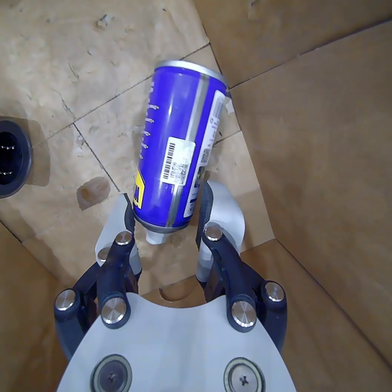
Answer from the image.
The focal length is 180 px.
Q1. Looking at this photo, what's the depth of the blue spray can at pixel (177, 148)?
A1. It's 9.5 centimeters away.

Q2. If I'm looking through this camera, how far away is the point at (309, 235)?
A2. The point at (309, 235) sits about 11.6 centimeters away.

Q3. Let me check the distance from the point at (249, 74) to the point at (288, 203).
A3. They're about 8.3 centimeters apart.

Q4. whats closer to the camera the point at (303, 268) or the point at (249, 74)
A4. The point at (249, 74) is closest.

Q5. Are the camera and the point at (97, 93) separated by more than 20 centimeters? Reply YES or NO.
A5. NO.

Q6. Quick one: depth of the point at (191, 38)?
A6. Close to 11.0 centimeters.

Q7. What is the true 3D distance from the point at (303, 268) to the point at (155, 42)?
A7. 20.1 centimeters or so.

